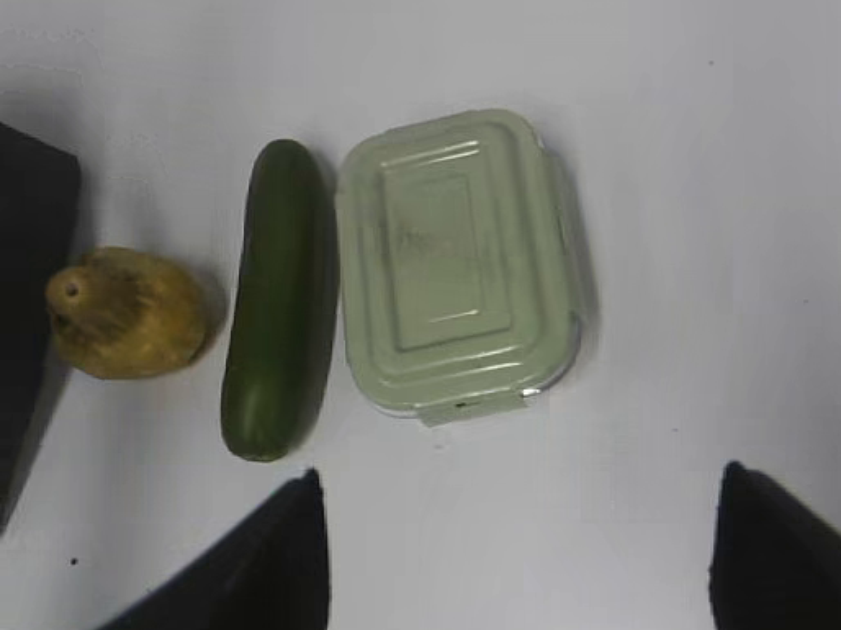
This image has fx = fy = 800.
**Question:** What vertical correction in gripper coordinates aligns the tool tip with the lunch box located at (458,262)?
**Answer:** down: 3.2 cm

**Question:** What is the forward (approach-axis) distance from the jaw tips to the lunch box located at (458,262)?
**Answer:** 23.9 cm

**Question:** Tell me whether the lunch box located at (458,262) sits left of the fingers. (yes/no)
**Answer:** yes

